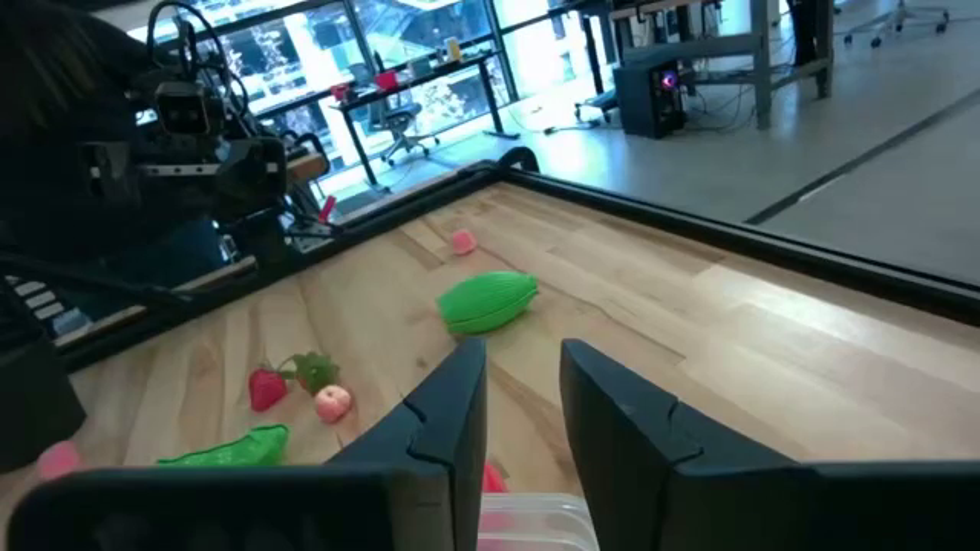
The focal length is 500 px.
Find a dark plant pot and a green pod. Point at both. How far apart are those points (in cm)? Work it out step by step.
Dark plant pot: at (42, 412), depth: about 47.1 cm
Green pod: at (487, 299), depth: about 42.9 cm
Difference in the image plane: about 44.0 cm
Depth difference = 47.1 - 42.9 = 4.2 cm
Straight-line distance = sqrt(difference in the image plane^2 + depth difference^2) = sqrt(44.0^2 + 4.2^2) = 44.2 cm
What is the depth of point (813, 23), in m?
2.994
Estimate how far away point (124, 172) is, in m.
0.472
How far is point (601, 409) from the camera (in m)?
0.081
